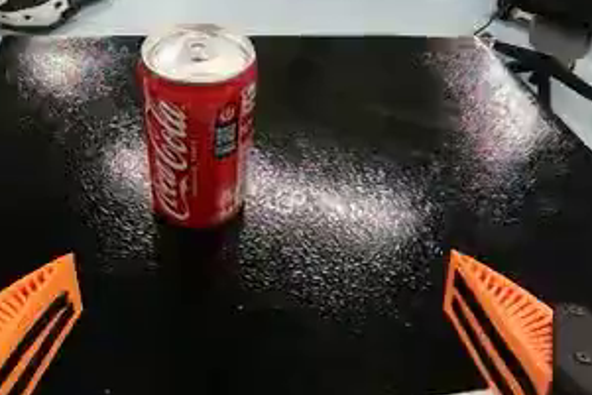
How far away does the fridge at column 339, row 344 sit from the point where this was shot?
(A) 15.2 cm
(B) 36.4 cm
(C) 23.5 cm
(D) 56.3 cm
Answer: C
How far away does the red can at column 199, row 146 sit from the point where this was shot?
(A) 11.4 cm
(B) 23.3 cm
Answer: B
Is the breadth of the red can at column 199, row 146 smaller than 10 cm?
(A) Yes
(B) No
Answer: A
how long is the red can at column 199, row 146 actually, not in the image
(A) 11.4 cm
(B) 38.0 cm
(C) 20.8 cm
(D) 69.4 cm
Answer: A
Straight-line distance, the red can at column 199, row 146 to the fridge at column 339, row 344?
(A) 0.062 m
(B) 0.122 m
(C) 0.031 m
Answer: B
